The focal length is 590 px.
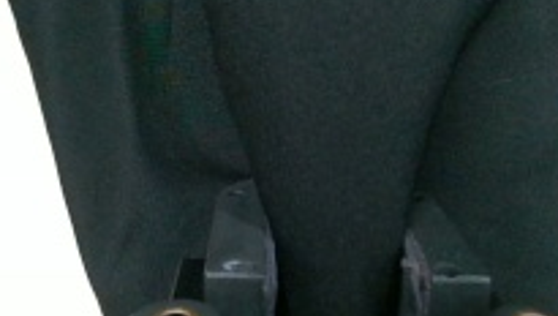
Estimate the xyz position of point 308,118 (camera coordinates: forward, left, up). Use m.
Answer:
(0.085, -0.004, 0.006)

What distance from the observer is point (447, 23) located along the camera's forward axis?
0.085m

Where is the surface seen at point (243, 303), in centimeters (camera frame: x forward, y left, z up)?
(7.7, 0.5, -1.9)

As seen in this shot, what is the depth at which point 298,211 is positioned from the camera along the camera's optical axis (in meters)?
0.086

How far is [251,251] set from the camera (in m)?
0.082

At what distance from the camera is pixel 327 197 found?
85mm

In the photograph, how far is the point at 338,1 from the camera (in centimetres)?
8.5

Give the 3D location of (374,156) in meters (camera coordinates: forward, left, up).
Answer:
(0.084, -0.013, 0.000)

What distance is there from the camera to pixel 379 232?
0.277ft

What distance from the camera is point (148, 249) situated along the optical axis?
5.98 inches

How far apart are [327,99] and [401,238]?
0.89 inches

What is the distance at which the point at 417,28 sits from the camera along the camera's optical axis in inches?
3.33

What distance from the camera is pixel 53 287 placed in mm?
227
